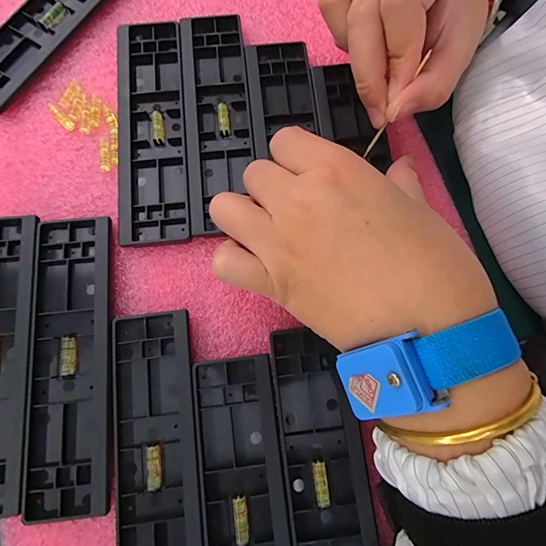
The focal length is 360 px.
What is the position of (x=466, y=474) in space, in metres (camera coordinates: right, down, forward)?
(0.065, 0.067, 0.120)

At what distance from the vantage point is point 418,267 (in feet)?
0.45

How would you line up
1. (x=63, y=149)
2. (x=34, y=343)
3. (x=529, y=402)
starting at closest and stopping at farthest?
(x=529, y=402)
(x=34, y=343)
(x=63, y=149)

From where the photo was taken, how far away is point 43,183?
229mm

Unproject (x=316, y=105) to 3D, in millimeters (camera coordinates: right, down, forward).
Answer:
(29, -111, 239)

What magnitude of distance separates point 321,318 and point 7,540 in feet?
0.65

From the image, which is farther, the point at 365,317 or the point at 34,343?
the point at 34,343

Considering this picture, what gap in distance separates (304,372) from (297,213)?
0.09 metres

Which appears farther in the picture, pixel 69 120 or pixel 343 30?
pixel 69 120

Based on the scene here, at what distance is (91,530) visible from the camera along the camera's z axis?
0.18m

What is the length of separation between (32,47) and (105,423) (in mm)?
254

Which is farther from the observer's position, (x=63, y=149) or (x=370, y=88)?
(x=63, y=149)

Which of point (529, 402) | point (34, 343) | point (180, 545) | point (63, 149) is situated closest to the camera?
point (529, 402)

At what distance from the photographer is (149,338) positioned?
202mm

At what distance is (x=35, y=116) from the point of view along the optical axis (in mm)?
240

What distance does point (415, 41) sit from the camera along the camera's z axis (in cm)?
17.7

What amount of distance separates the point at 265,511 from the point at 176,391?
7.5 centimetres

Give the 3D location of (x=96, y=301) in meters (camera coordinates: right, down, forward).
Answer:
(-0.103, 0.016, 0.210)

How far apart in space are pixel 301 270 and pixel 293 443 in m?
0.10

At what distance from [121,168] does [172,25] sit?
4.46 inches

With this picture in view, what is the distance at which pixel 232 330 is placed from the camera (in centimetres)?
20.9

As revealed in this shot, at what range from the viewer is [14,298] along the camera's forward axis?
20.5cm

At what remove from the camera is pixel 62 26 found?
249mm
